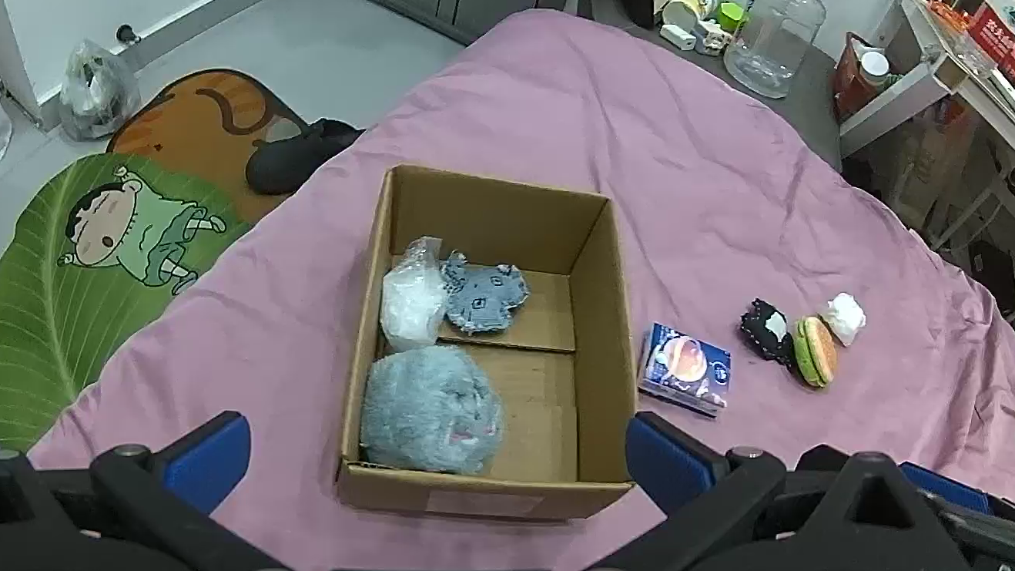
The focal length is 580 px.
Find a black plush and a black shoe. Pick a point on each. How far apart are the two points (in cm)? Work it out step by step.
Black plush: pixel (766, 329), depth ~ 43.6 cm
Black shoe: pixel (300, 150), depth ~ 103.4 cm
Gap across the image ~ 61.2 cm
Depth gap = 103.4 - 43.6 = 59.8 cm
Straight-line distance = sqrt(gap across the image**2 + depth gap**2) = sqrt(61.2**2 + 59.8**2) = 85.6 cm
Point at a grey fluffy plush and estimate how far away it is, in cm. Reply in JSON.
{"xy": [431, 418], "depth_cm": 28.9}
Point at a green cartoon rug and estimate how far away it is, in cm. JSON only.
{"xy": [108, 258], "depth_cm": 90.9}
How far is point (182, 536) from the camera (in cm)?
6.7
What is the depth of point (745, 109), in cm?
62.2
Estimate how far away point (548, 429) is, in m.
0.380
